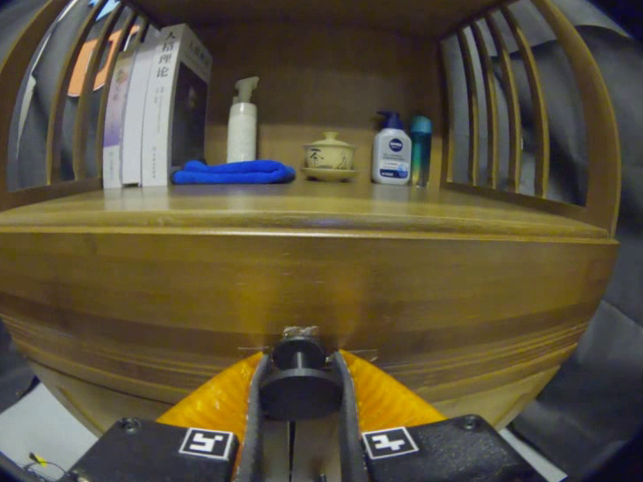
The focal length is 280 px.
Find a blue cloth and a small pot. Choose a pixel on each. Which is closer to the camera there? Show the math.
Blue cloth: pixel (259, 171), depth ≈ 32.1 cm
Small pot: pixel (330, 154), depth ≈ 37.6 cm
Depths: 32.1 < 37.6
Closer: blue cloth
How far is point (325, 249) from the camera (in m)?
0.12
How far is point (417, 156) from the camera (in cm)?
43.8
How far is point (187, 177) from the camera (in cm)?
30.4
